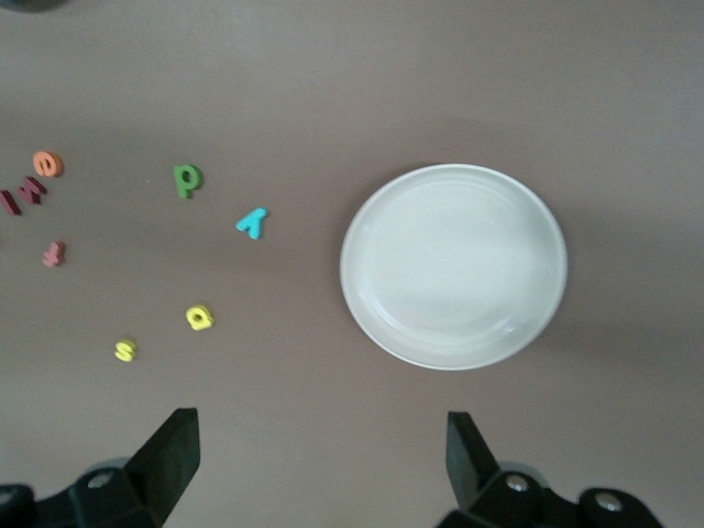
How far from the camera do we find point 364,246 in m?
0.40

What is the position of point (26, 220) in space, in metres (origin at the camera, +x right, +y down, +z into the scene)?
(-0.373, -0.051, 0.480)

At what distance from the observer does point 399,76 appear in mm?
363

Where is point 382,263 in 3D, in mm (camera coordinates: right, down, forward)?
(26, -2, 413)

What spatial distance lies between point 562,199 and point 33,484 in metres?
0.81

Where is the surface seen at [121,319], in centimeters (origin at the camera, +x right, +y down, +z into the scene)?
(-27.7, 6.4, 50.2)

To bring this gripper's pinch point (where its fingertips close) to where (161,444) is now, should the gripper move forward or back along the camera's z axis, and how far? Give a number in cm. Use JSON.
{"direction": "back", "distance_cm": 4.1}

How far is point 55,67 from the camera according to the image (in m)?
0.41

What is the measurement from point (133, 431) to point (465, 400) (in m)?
0.43

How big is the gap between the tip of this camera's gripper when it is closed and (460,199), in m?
0.27

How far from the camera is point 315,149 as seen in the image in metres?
0.40

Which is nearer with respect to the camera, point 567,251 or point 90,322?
point 567,251

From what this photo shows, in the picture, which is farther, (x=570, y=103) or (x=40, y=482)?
(x=40, y=482)

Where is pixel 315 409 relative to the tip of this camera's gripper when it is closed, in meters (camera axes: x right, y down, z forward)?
(-0.035, 0.108, 0.330)

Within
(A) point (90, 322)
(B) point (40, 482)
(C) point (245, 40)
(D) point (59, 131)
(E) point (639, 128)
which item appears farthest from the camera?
(B) point (40, 482)

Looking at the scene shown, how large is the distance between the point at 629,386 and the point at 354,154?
351mm

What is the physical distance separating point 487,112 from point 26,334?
600mm

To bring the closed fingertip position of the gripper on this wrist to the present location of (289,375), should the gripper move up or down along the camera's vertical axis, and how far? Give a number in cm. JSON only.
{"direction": "down", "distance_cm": 6.6}

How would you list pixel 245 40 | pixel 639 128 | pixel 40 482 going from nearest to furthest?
pixel 639 128 → pixel 245 40 → pixel 40 482

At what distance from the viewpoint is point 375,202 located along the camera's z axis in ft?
1.24

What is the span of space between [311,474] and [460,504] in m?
0.45

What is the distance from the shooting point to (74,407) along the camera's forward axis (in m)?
0.56

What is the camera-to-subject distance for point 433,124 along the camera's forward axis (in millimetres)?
371

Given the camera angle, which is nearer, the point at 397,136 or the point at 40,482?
the point at 397,136

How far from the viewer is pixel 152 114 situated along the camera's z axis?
41.3 centimetres

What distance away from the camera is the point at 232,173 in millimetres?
418

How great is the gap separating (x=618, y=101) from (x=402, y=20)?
18.8cm
